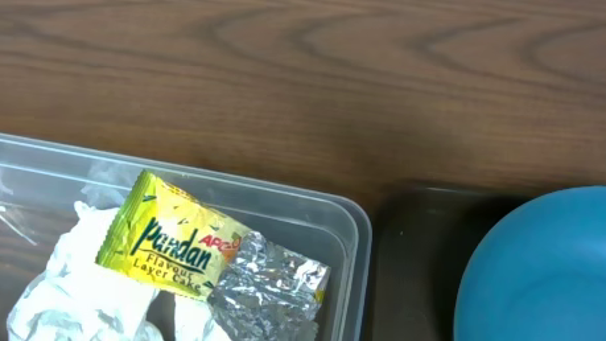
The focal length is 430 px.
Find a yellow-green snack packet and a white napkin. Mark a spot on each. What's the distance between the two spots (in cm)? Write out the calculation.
Yellow-green snack packet: at (170, 245), depth ≈ 24.1 cm
White napkin: at (77, 316), depth ≈ 25.7 cm
Difference across the image ≈ 7.5 cm
Depth difference = 25.7 - 24.1 = 1.6 cm
Total distance = √(difference across the image² + depth difference²) = √(7.5² + 1.6²) = 7.7 cm
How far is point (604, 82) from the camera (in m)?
0.356
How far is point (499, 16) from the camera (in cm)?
39.1
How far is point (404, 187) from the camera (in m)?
0.329
